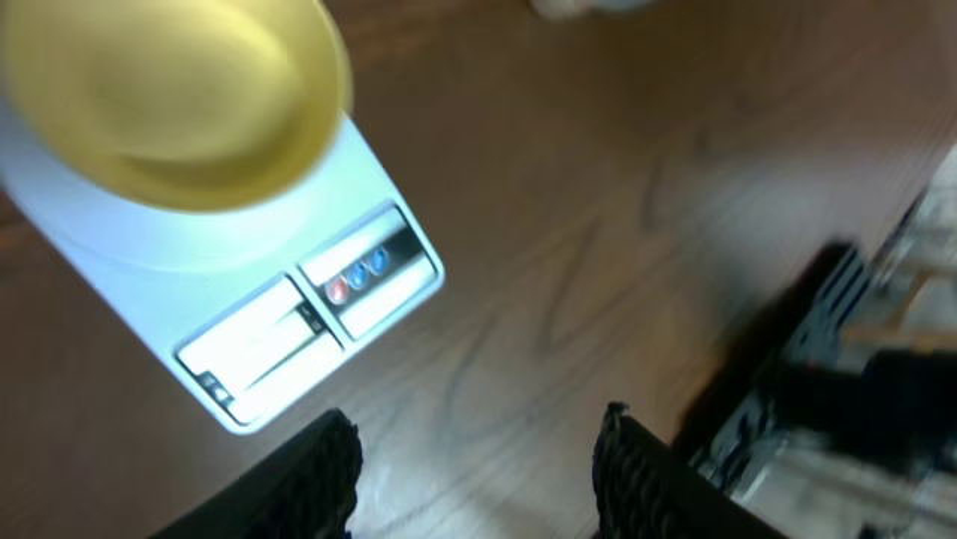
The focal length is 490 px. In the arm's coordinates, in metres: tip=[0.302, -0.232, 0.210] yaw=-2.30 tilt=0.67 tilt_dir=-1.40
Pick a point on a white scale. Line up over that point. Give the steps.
White scale: at (257, 291)
Going straight down, the gripper lands at: (325, 343)
Gap right in the image ≈ -0.036 m
Gap up in the image ≈ 0.030 m
Image right, in the arm's axes = (cos(yaw), sin(yaw)) = (cos(-2.30), sin(-2.30)) = (-0.666, -0.746)
Image up, in the arm's axes = (-sin(yaw), cos(yaw)) = (0.746, -0.666)
Move = gap right × image right + gap up × image up = -0.036 × (-0.666, -0.746) + 0.030 × (0.746, -0.666) = (0.046, 0.007) m
Target = tip + move = (0.302, -0.232) + (0.046, 0.007) = (0.348, -0.225) m
Length of the move = √(0.046² + 0.007²) = 0.047 m
Lined up to begin with (within 0.02 m)? 0.047 ≥ 0.02, so no
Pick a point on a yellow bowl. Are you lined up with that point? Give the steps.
Yellow bowl: at (181, 95)
Going straight down, the gripper lands at: (325, 343)
Gap right in the image ≈ -0.071 m
Gap up in the image ≈ 0.119 m
Image right, in the arm's axes = (cos(yaw), sin(yaw)) = (cos(-2.30), sin(-2.30)) = (-0.666, -0.746)
Image up, in the arm's axes = (-sin(yaw), cos(yaw)) = (0.746, -0.666)
Move = gap right × image right + gap up × image up = -0.071 × (-0.666, -0.746) + 0.119 × (0.746, -0.666) = (0.136, -0.026) m
Target = tip + move = (0.302, -0.232) + (0.136, -0.026) = (0.438, -0.258) m
Length of the move = √(0.136² + (-0.026)²) = 0.138 m
Lined up (within 0.02 m)? 0.138 ≥ 0.02, so no
